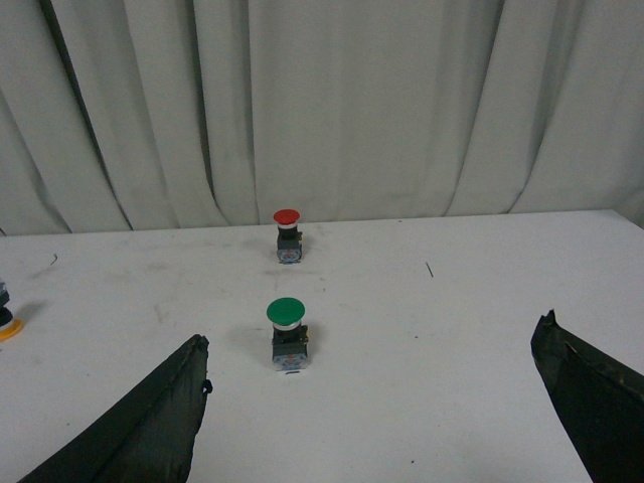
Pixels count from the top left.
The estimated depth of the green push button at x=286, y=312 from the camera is 16 in.
